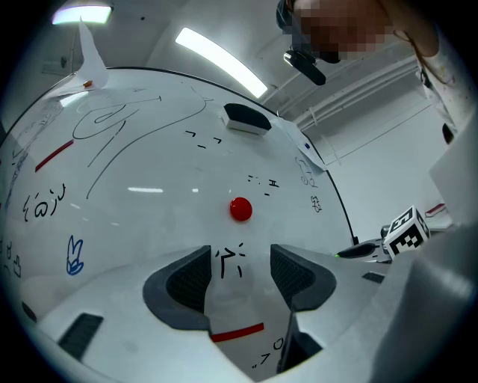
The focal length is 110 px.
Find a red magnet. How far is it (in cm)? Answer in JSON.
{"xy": [241, 208], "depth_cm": 13.6}
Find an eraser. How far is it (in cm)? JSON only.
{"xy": [240, 117], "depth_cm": 20.3}
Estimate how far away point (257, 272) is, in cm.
11.5
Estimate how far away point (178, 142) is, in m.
0.142
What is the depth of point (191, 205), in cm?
11.6
